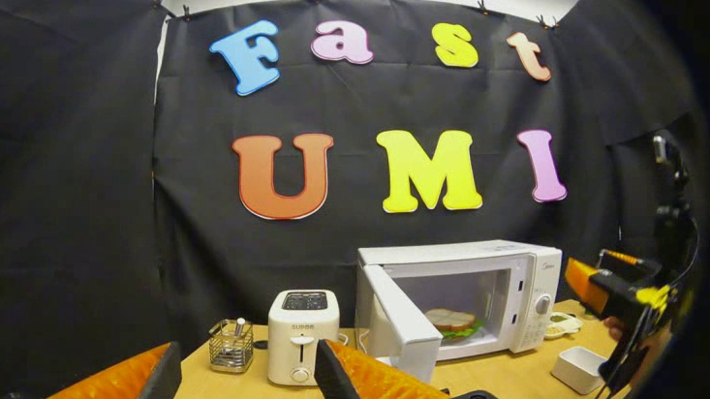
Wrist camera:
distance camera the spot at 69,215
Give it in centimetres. About 48.2 cm.
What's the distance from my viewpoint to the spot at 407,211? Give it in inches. About 37.2 in.
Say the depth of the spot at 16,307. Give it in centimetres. About 30.0 cm.
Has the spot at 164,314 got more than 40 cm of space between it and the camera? Yes.
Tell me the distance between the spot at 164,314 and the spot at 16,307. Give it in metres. About 0.483 m.
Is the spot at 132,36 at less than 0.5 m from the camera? No.
